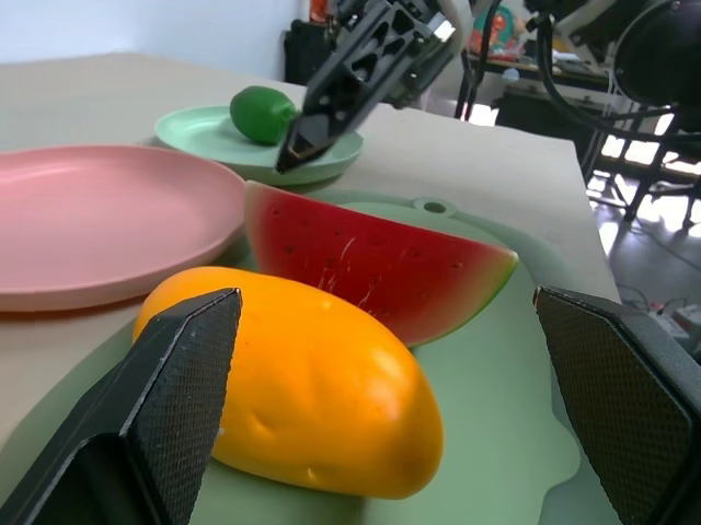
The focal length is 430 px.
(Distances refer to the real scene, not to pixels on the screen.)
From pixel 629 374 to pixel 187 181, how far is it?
314mm

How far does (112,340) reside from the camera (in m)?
0.188

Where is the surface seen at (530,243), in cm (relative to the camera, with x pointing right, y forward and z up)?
(13.1, 31.2, 1.5)

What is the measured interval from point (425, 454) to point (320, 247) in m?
0.111

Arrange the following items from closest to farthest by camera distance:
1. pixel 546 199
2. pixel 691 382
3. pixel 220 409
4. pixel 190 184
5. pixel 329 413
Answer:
pixel 691 382
pixel 220 409
pixel 329 413
pixel 190 184
pixel 546 199

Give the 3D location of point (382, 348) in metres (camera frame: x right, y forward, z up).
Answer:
(0.009, 0.127, -0.025)

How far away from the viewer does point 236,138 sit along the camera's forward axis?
0.431 meters

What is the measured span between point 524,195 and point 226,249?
282 millimetres

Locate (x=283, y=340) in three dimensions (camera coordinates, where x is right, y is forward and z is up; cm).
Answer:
(-1.9, 12.4, -2.2)

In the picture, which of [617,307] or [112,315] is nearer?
[617,307]

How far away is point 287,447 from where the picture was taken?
4.51 inches

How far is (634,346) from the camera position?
6.8cm

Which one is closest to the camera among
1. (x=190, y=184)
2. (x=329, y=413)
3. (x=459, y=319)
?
(x=329, y=413)

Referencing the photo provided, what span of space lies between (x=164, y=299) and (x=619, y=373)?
129 millimetres

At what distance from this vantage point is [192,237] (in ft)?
0.861

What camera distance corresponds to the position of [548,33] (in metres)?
0.271

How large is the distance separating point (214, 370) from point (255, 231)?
134mm

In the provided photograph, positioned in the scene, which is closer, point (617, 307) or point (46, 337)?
point (617, 307)

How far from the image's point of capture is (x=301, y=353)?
0.122 m

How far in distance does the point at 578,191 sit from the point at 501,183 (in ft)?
0.266

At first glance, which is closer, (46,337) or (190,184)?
(46,337)

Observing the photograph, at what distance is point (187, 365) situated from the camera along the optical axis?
0.072m

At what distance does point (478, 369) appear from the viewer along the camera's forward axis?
197 millimetres
